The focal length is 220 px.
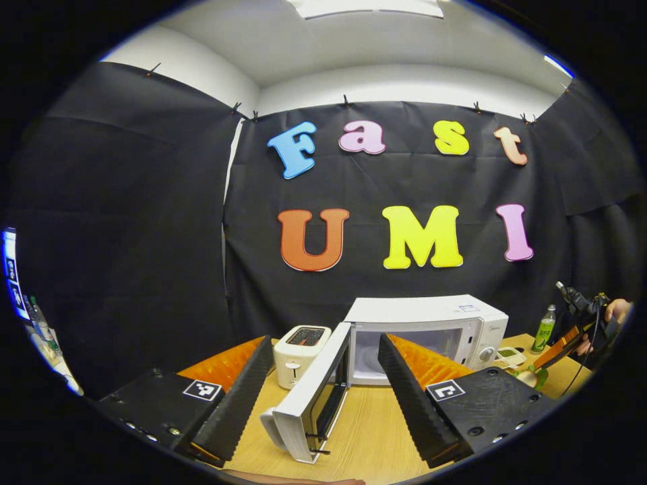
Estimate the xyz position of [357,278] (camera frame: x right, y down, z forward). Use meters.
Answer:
(0.140, 0.170, 0.872)

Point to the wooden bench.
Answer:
(368,431)

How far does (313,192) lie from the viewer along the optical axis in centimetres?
96.2

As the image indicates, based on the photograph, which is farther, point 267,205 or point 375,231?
point 267,205

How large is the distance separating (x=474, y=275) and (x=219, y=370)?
3.110ft

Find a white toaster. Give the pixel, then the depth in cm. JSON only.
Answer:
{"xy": [300, 354], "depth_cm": 43.2}

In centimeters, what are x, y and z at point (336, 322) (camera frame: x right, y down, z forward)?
(5.4, 39.1, 86.2)

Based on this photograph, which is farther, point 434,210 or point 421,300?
point 434,210

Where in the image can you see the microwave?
[425, 333]

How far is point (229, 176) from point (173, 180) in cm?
35.1

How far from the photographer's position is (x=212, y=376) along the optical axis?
79 millimetres

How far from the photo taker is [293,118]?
1.038 metres

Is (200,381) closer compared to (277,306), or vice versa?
(200,381)

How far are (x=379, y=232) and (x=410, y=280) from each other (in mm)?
262

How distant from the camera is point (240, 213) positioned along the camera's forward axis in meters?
1.005

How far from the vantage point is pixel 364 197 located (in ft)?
3.003

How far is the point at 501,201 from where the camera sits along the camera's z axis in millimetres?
732

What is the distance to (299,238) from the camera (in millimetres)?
943

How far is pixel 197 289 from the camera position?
0.824 m

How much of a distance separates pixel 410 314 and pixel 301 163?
888 mm
